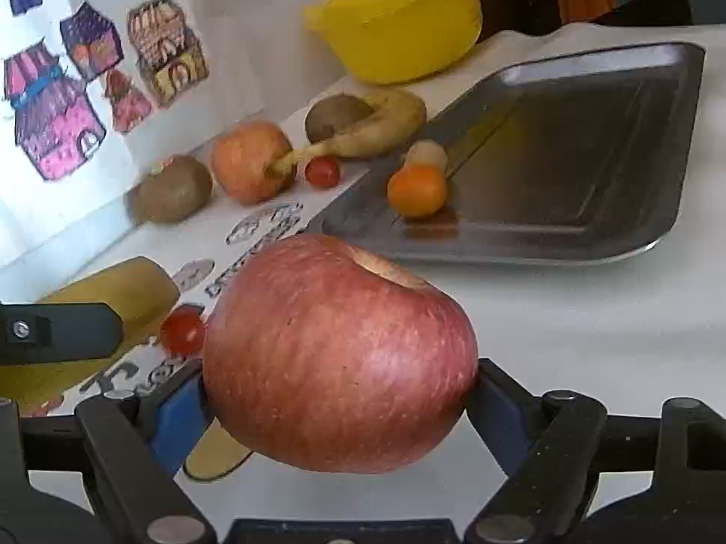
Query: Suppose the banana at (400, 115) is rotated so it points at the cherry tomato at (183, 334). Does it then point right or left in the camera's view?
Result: left
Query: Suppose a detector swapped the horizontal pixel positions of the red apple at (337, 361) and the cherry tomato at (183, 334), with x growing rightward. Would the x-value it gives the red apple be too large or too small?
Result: too small
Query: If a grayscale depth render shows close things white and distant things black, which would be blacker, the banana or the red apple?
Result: the banana
